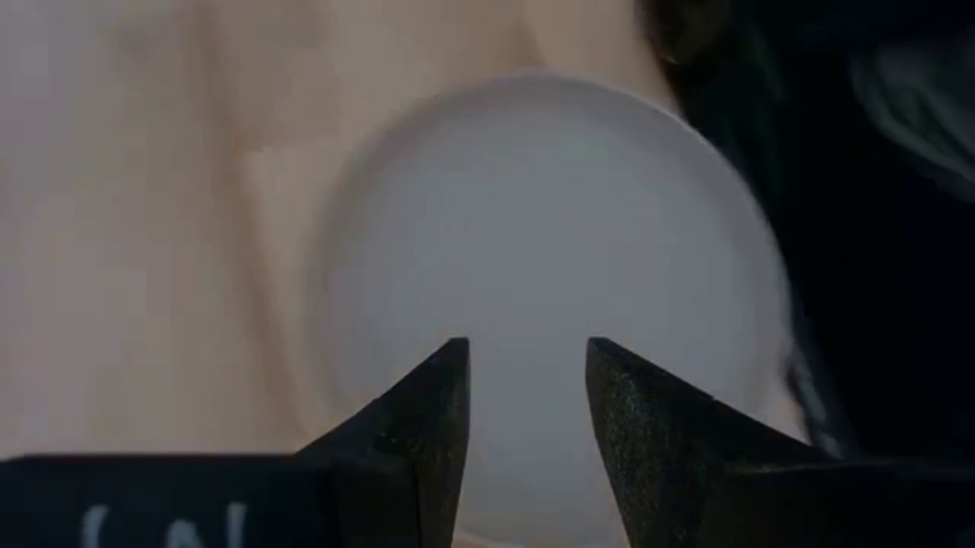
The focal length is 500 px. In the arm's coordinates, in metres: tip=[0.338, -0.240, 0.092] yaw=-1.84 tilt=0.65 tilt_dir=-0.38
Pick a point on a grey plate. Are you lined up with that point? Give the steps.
Grey plate: pixel (550, 261)
Spot straight below the gripper: (497, 393)
Offset right in the picture ≈ 0.022 m
Offset up in the picture ≈ 0.055 m
Picture right, in the arm's axes = (cos(yaw), sin(yaw)) = (cos(-1.84), sin(-1.84)) = (-0.266, -0.964)
Picture up, in the arm's axes = (-sin(yaw), cos(yaw)) = (0.964, -0.266)
Move = offset right × picture right + offset up × picture up = 0.022 × (-0.266, -0.964) + 0.055 × (0.964, -0.266) = (0.047, -0.036) m
New position = tip + move = (0.338, -0.240) + (0.047, -0.036) = (0.385, -0.276) m
Distance to move = √(0.047² + (-0.036)²) = 0.059 m
Lined up (within 0.02 m)? 0.059 ≥ 0.02, so no
